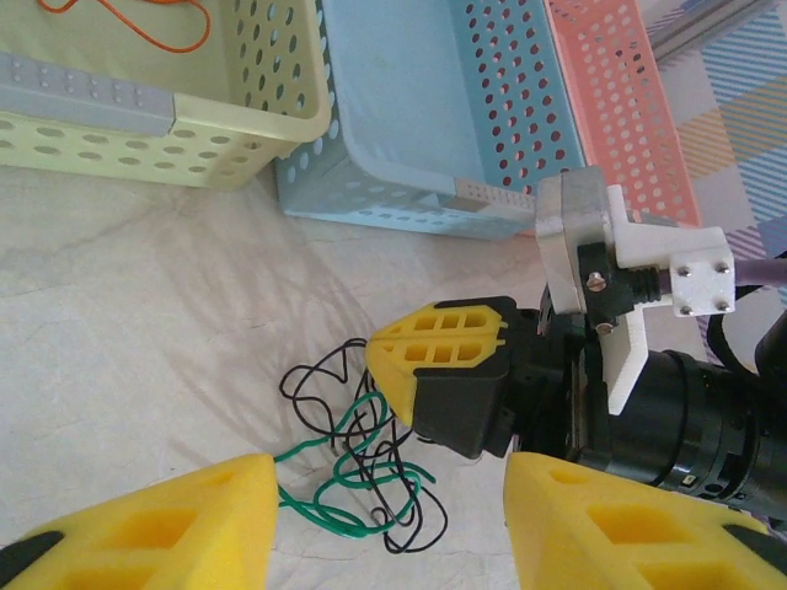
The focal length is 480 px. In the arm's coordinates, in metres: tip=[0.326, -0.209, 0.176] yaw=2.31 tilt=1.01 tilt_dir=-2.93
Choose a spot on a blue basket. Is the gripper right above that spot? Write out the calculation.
Blue basket: pixel (449, 97)
Spot straight below the gripper: (162, 483)
Offset right in the picture ≈ 0.172 m
Offset up in the picture ≈ 0.296 m
Picture right, in the arm's axes = (cos(yaw), sin(yaw)) = (cos(2.31), sin(2.31)) = (-0.674, 0.739)
Picture up, in the arm's axes = (-sin(yaw), cos(yaw)) = (-0.739, -0.674)
Move = offset right · picture right + offset up · picture up = 0.172 · (-0.674, 0.739) + 0.296 · (-0.739, -0.674) = (-0.335, -0.072) m
New position = tip + move = (0.326, -0.209) + (-0.335, -0.072) = (-0.009, -0.281) m
Length of the move = √((-0.335)² + (-0.072)²) = 0.343 m
Lined up (within 0.02 m)? 0.343 ≥ 0.02, so no
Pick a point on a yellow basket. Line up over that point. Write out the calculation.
Yellow basket: pixel (250, 92)
Spot straight below the gripper: (162, 483)
Offset right in the picture ≈ 0.003 m
Offset up in the picture ≈ 0.188 m
Picture right, in the arm's axes = (cos(yaw), sin(yaw)) = (cos(2.31), sin(2.31)) = (-0.674, 0.739)
Picture up, in the arm's axes = (-sin(yaw), cos(yaw)) = (-0.739, -0.674)
Move = offset right · picture right + offset up · picture up = 0.003 · (-0.674, 0.739) + 0.188 · (-0.739, -0.674) = (-0.141, -0.124) m
New position = tip + move = (0.326, -0.209) + (-0.141, -0.124) = (0.185, -0.333) m
Length of the move = √((-0.141)² + (-0.124)²) = 0.188 m
Already lined up (within 0.02 m)? 0.188 ≥ 0.02, so no
